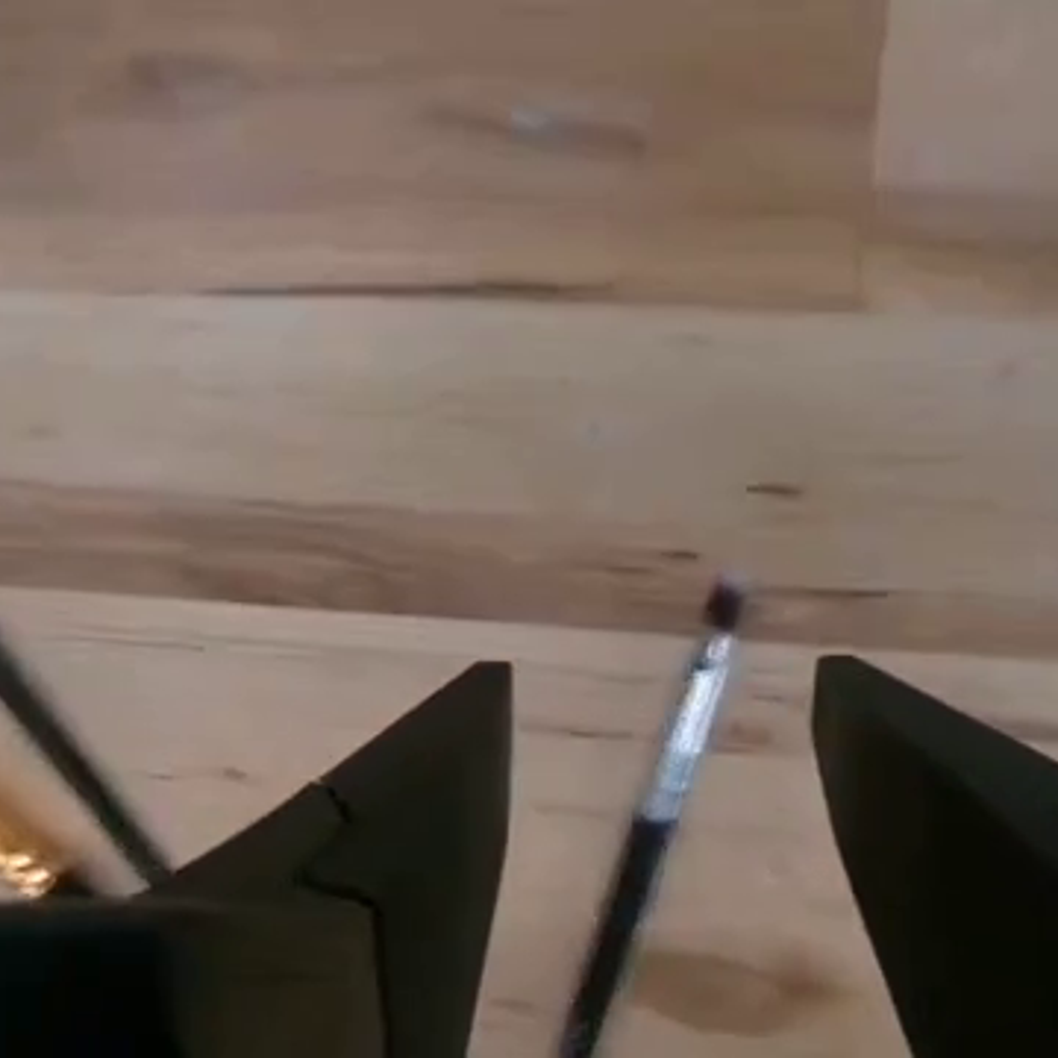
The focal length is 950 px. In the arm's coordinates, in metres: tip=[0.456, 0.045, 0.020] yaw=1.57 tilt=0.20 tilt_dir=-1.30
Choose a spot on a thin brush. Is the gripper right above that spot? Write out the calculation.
Thin brush: at (703, 689)
Spot straight below the gripper: (694, 604)
Offset right in the picture ≈ 0.002 m
Offset up in the picture ≈ -0.014 m
Picture right, in the arm's axes = (cos(yaw), sin(yaw)) = (cos(1.57), sin(1.57)) = (0.001, 1.000)
Picture up, in the arm's axes = (-sin(yaw), cos(yaw)) = (-1.000, 0.001)
Move = offset right · picture right + offset up · picture up = 0.002 · (0.001, 1.000) + (-0.014) · (-1.000, 0.001) = (0.014, 0.002) m
Goal = tip + move = (0.456, 0.045) + (0.014, 0.002) = (0.470, 0.047) m
Distance to move = √(0.014² + 0.002²) = 0.014 m
Lined up (within 0.02 m)? 0.014 < 0.02, so yes
